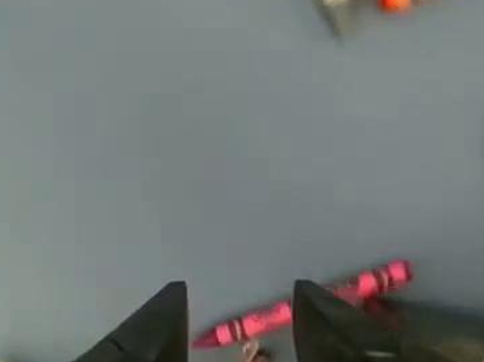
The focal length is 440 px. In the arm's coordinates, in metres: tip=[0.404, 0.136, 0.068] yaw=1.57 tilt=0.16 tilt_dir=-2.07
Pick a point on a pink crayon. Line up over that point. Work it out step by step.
Pink crayon: pixel (268, 319)
Where the gripper would land: (252, 225)
Error right in the image ≈ 0.008 m
Error up in the image ≈ -0.041 m
Image right, in the arm's axes = (cos(yaw), sin(yaw)) = (cos(1.57), sin(1.57)) = (0.001, 1.000)
Image up, in the arm's axes = (-sin(yaw), cos(yaw)) = (-1.000, 0.001)
Move = error right × image right + error up × image up = 0.008 × (0.001, 1.000) + (-0.041) × (-1.000, 0.001) = (0.041, 0.008) m
Target = tip + move = (0.404, 0.136) + (0.041, 0.008) = (0.445, 0.144) m
Length of the move = √(0.041² + 0.008²) = 0.042 m
Lined up before moving (within 0.02 m)? 0.042 ≥ 0.02, so no
